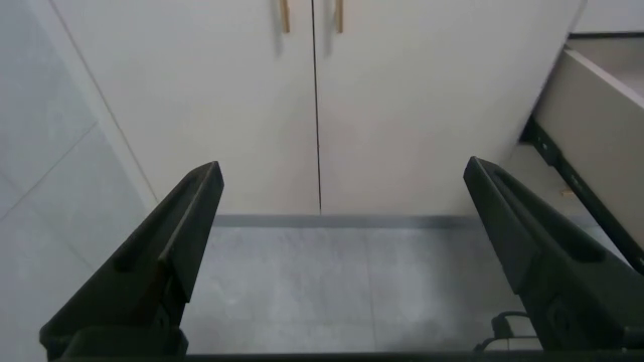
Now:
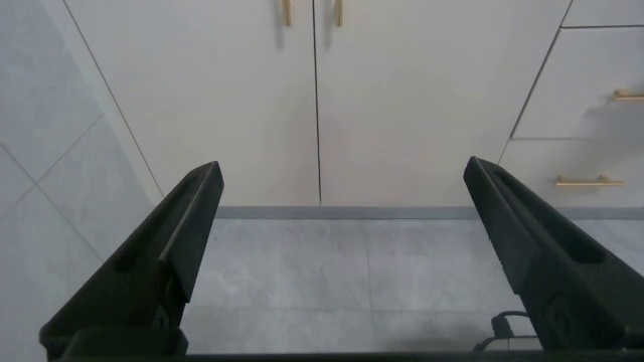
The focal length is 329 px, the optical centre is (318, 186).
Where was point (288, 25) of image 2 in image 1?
[287, 32]
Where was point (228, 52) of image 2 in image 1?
[225, 59]
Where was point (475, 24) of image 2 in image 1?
[480, 30]
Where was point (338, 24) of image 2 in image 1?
[339, 31]
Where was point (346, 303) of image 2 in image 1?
[347, 314]
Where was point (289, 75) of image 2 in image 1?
[288, 83]
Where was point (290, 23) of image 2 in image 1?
[289, 30]
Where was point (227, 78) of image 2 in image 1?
[224, 86]
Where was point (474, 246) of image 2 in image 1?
[477, 255]
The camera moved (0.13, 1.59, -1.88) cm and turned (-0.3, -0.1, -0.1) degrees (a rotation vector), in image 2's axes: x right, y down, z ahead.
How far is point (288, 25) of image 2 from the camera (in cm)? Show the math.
Match in image 1: (287, 32)
Lens distortion: small
With the camera's turn undone = (287, 32) rotated by (0.3, 0.1, 0.1) degrees = (288, 30)
Parallax in y = 30 - 25 = 5 px, too small to triangulate
Depth by eye: about 53.8 cm
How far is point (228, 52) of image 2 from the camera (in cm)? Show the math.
Match in image 1: (225, 59)
Lens distortion: small
With the camera's turn undone = (225, 59) rotated by (0.3, 0.1, 0.1) degrees = (226, 57)
Parallax in y = 57 - 52 = 5 px, too small to triangulate
Depth by eye: about 58.2 cm
